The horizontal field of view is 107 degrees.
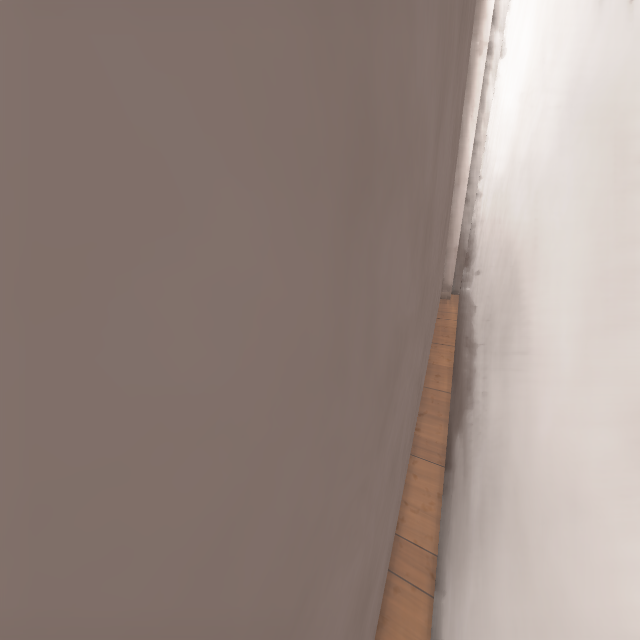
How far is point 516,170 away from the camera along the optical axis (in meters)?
0.532

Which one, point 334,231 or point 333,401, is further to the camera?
point 333,401

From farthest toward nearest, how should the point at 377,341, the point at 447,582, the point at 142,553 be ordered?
1. the point at 447,582
2. the point at 377,341
3. the point at 142,553

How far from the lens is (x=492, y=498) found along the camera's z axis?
1.192 ft

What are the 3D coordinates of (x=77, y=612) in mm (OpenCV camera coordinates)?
(-70, 84, 68)

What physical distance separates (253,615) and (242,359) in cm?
17.0

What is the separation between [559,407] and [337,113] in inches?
11.79

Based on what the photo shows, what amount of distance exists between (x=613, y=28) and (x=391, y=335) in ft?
1.256

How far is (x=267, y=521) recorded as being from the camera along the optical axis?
148 mm

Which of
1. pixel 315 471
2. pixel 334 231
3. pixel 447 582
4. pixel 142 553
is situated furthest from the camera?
pixel 447 582

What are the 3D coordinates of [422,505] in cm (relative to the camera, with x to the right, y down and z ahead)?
(51.1, 92.5, 117.6)

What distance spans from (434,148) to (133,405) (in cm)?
81.1

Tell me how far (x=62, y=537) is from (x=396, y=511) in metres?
1.297

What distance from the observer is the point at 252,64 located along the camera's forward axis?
3.79 inches

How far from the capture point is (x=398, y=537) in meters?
1.096

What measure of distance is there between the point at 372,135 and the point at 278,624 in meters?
0.416

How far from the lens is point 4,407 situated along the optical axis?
5.2 cm

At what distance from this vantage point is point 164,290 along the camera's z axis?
78 millimetres

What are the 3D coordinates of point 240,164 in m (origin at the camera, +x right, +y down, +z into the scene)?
(-0.033, -0.064, 0.097)

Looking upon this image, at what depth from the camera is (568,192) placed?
0.252 meters

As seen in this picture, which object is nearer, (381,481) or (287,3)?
(287,3)

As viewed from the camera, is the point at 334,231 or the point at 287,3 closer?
the point at 287,3

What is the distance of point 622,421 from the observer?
0.138m
